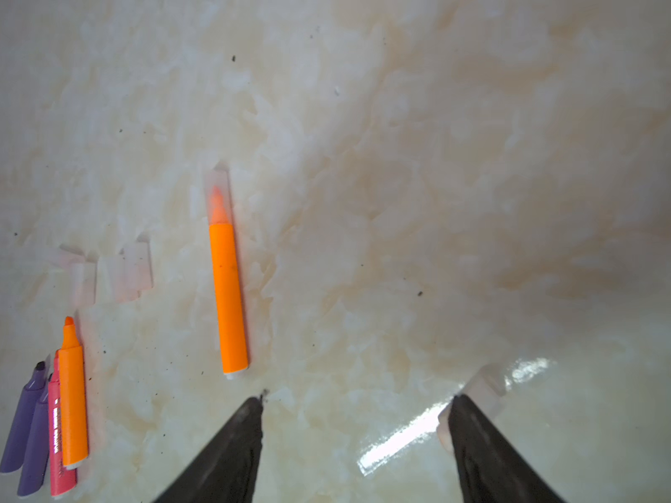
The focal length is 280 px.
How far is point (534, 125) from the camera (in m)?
0.14
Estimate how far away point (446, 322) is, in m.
0.15
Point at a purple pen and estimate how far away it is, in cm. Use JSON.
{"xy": [31, 392], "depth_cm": 26.9}
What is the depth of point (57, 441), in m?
0.25
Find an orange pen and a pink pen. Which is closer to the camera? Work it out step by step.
Orange pen: at (216, 184), depth ≈ 20.4 cm
Pink pen: at (62, 477), depth ≈ 25.2 cm
Compare the depths: 20.4 < 25.2
Answer: orange pen
